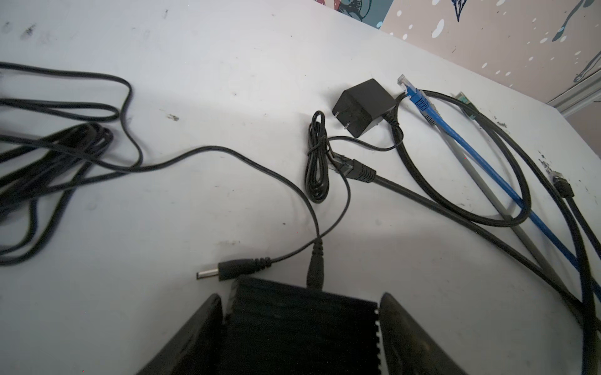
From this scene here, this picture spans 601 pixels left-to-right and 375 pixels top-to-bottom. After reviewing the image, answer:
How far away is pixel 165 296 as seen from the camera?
0.311 feet

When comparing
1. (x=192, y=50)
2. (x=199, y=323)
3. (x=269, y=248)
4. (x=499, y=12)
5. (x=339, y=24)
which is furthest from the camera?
(x=499, y=12)

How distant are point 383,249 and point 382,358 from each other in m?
0.059

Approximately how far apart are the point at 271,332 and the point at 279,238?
0.165 ft

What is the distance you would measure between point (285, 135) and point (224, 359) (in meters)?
0.131

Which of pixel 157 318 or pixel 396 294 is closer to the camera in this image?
pixel 157 318

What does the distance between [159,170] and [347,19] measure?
336mm

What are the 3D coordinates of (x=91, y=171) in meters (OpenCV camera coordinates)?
(-0.105, -0.005, 0.107)

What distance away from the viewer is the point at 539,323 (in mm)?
168

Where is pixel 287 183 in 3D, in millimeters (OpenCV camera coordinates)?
(-8, 0, 144)

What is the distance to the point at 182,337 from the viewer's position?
69mm

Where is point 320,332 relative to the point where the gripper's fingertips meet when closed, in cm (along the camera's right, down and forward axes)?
(0.9, 0.5, -0.9)

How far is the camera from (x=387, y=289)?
0.134 metres

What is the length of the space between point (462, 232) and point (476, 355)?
0.282 feet

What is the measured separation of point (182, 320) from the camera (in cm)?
9.3

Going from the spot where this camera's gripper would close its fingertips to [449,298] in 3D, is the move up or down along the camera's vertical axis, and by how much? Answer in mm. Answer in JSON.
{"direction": "down", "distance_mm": 25}

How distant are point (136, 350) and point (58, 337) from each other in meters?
0.027

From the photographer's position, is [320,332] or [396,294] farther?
[396,294]

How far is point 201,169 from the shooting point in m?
0.128

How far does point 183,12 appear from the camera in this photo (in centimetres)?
19.1

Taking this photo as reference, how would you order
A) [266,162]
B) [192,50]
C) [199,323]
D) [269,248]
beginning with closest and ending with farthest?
[199,323] → [269,248] → [266,162] → [192,50]

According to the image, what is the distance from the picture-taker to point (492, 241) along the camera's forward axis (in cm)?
19.1

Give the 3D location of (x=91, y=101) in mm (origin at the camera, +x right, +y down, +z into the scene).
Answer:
(-122, -45, 124)

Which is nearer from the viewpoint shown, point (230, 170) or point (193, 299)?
point (193, 299)

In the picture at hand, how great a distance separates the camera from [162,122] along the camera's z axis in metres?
0.134

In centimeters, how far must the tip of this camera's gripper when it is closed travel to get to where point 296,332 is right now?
1.2

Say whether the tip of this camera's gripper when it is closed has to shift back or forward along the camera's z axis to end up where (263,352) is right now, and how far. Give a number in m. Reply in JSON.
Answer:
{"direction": "back", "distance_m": 0.018}
